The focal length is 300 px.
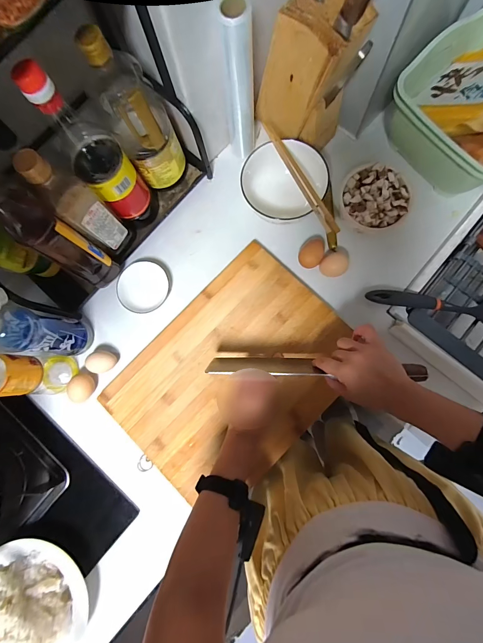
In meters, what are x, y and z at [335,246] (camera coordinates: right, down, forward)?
(0.179, -0.141, 0.569)

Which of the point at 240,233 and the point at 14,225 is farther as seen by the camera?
the point at 240,233

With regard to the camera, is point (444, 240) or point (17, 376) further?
point (444, 240)

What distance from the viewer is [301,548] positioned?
1.158 ft

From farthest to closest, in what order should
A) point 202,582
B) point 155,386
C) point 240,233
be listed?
point 240,233 > point 155,386 > point 202,582

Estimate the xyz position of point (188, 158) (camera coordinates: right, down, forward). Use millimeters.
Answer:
(-105, -321, 592)

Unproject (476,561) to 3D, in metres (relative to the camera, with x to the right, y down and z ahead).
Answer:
(0.244, 0.250, 0.313)

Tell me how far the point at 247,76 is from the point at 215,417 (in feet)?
1.795

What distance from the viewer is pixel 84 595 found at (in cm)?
49.4

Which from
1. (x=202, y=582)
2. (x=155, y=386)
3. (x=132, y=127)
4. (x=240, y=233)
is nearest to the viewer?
(x=202, y=582)

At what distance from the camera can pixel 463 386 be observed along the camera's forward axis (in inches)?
20.27

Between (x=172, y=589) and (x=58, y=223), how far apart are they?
472 millimetres

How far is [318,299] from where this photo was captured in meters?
0.548

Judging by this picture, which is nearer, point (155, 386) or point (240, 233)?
point (155, 386)

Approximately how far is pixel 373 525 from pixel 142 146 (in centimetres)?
61.3

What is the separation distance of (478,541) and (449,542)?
2.35 inches

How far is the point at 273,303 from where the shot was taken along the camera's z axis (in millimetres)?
554

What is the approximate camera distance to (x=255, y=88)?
55.6 centimetres

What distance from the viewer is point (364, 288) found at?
54.9 cm

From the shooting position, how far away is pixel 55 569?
49.7 cm

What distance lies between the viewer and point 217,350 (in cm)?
55.0

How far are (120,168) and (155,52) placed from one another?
6.13 inches

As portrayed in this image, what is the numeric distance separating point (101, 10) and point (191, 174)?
9.76 inches
